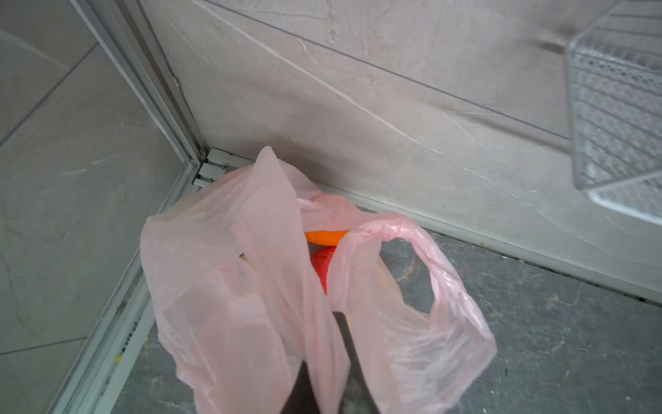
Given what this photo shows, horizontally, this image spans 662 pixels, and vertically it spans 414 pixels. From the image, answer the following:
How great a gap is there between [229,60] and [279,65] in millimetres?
56

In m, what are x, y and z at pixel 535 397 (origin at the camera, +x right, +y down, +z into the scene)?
(0.306, 0.280, 0.347)

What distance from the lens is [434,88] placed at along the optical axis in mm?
216

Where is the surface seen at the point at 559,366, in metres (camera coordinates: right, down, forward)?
(0.364, 0.252, 0.369)

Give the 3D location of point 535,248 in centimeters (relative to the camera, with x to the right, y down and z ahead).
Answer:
(38.5, 8.9, 43.6)

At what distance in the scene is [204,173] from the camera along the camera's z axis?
0.38 metres

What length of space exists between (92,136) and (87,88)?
0.148 ft

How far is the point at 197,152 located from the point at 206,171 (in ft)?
0.11

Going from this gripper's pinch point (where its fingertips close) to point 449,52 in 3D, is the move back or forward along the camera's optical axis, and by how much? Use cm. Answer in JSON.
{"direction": "forward", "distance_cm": 9.2}

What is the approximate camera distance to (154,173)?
34.1 cm

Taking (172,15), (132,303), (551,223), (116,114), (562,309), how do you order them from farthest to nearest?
(562,309)
(551,223)
(132,303)
(116,114)
(172,15)

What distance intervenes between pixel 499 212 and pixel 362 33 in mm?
337

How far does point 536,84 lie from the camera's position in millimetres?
191

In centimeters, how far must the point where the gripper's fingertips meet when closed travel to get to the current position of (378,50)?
20.2

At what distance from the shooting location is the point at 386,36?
187 millimetres

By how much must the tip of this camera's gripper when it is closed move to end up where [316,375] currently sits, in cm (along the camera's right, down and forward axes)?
(-0.4, 0.0, -2.4)

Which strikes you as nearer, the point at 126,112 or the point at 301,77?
the point at 301,77

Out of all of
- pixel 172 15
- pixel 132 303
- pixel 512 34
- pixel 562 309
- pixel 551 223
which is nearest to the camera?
pixel 512 34

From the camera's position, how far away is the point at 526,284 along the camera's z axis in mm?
408

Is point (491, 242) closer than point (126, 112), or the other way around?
point (126, 112)

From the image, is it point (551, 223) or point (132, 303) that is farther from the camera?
point (551, 223)

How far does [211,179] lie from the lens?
14.96 inches

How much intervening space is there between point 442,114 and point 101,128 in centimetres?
35.8

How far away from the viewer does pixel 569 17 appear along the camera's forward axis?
0.491ft

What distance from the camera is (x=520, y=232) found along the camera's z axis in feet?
1.34

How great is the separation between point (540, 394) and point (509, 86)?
0.43 m

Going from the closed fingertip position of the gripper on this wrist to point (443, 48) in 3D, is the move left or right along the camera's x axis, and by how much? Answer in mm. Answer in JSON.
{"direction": "right", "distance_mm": 90}
